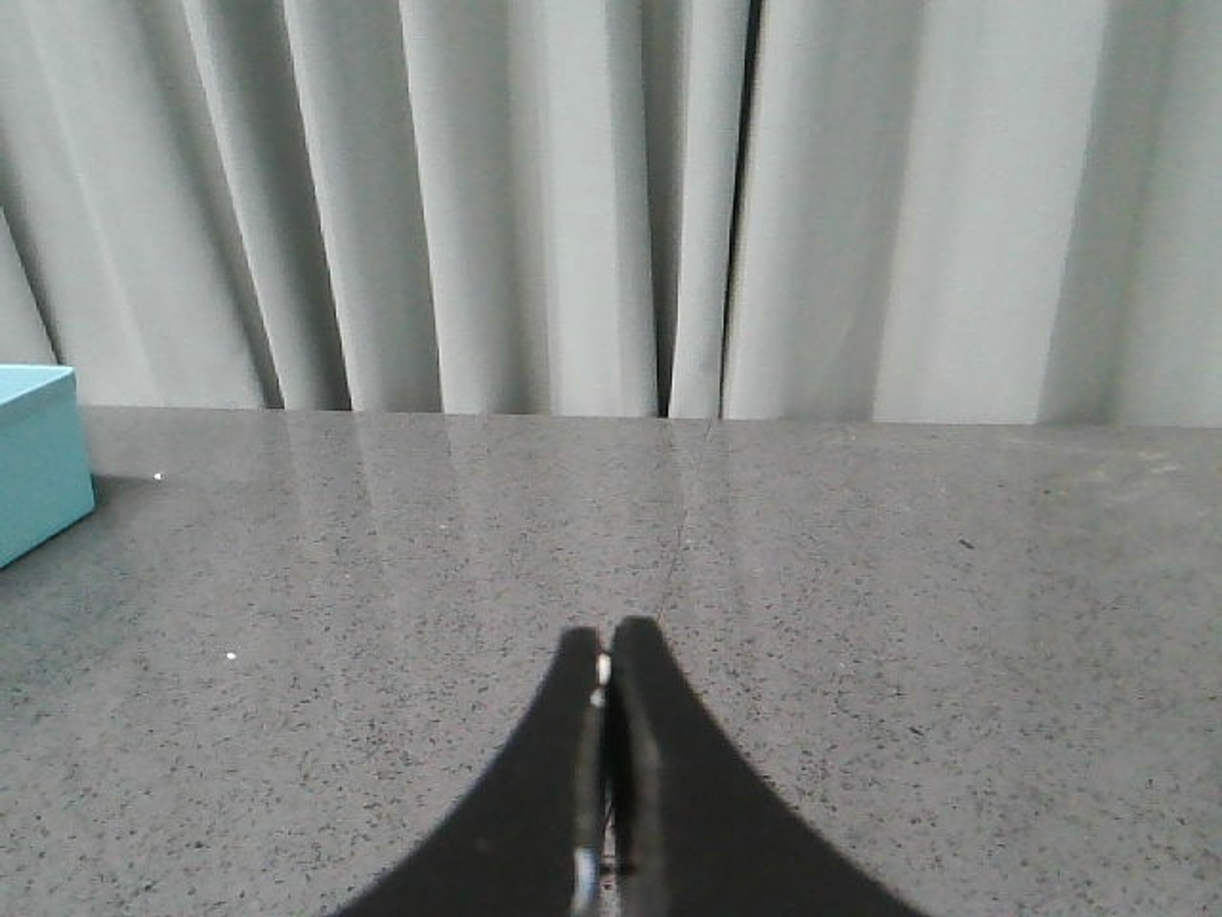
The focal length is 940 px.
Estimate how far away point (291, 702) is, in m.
0.455
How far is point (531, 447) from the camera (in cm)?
71.9
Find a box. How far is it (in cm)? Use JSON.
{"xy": [39, 461], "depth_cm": 60.1}
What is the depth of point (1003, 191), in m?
0.655
